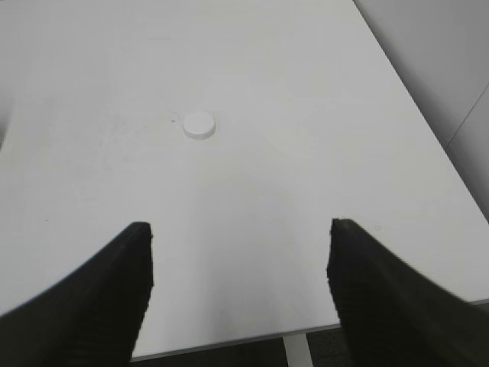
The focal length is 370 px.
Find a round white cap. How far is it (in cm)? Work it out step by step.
Location: (199, 124)
Edges: (183, 125), (215, 125)
Apparent span = 215 − 183 = 32 px
True span ≈ 3.9 cm
Distance from the camera = focal length × true span / apparent span = 370 × 3.9 / 32 = 45.1 cm
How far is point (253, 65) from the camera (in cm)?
54.5
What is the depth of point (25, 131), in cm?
45.8
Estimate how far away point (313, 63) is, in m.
0.55
